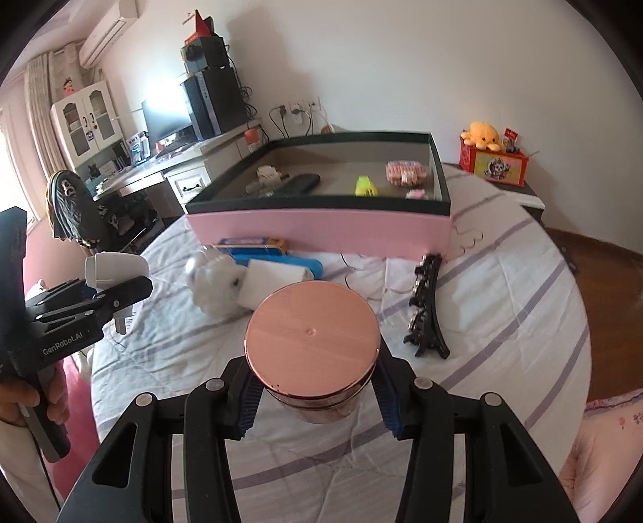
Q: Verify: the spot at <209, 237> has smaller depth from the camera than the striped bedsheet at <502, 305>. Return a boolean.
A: False
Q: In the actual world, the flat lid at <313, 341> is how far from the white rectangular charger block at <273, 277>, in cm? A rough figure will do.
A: ~11 cm.
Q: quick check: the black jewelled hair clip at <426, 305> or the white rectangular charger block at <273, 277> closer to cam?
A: The black jewelled hair clip.
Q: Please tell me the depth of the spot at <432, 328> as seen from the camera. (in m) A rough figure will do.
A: ~0.15 m.
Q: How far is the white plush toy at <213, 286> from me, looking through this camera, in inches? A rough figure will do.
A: ~7 in.
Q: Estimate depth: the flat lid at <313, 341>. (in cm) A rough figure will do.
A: ~9 cm.
